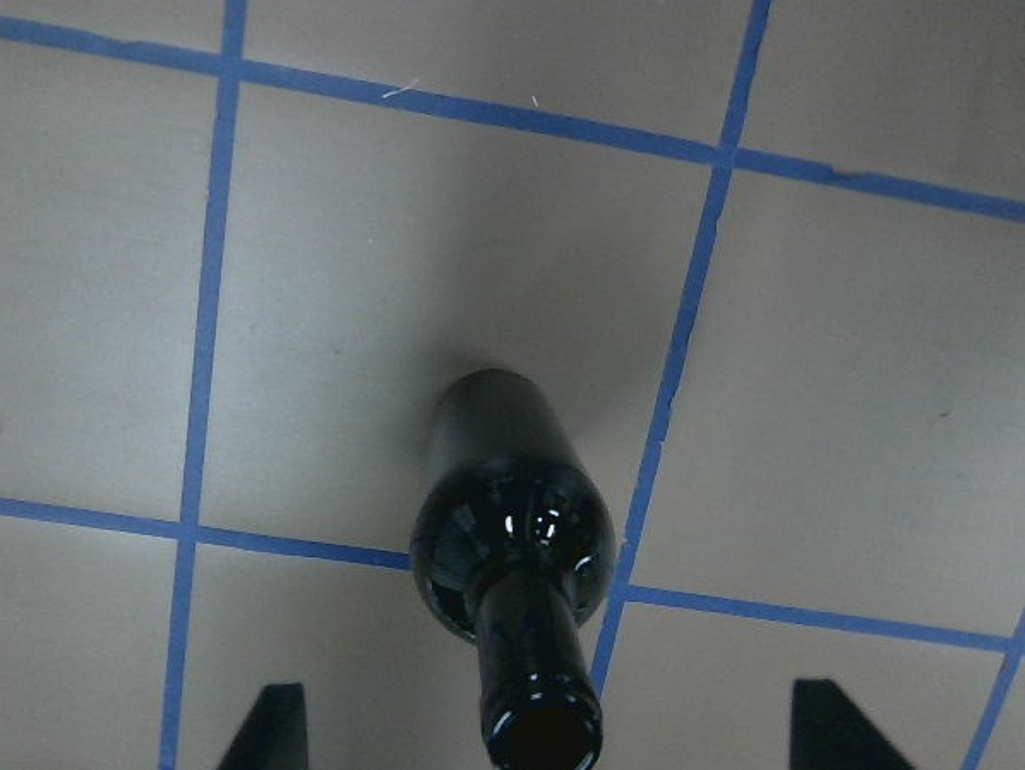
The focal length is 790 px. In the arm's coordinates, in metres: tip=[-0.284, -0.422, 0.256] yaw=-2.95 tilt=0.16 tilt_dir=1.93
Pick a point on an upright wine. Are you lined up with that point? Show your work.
Upright wine: pixel (521, 515)
Where the gripper would land: (511, 515)
Offset right in the picture ≈ 0.004 m
Offset up in the picture ≈ -0.001 m
Picture right, in the arm's axes = (cos(yaw), sin(yaw)) = (cos(-2.95), sin(-2.95)) = (-0.982, -0.190)
Picture up, in the arm's axes = (-sin(yaw), cos(yaw)) = (0.190, -0.982)
Move = offset right × picture right + offset up × picture up = 0.004 × (-0.982, -0.190) + (-0.001) × (0.190, -0.982) = (-0.004, 0.000) m
New position = tip + move = (-0.284, -0.422) + (-0.004, 0.000) = (-0.288, -0.422) m
Length of the move = √((-0.004)² + 0.000²) = 0.004 m
Lined up (within 0.02 m)? 0.004 < 0.02, so yes
